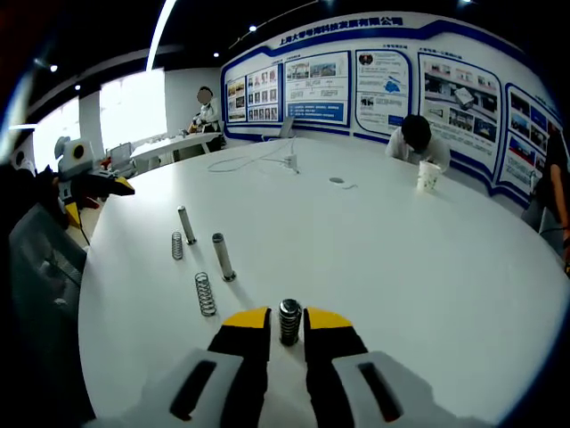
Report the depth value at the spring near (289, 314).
approx. 108 mm
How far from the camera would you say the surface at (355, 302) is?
approx. 171 mm
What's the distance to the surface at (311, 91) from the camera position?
approx. 2173 mm
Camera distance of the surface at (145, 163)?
approx. 1943 mm
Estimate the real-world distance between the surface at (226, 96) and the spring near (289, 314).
approx. 5068 mm
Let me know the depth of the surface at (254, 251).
approx. 240 mm
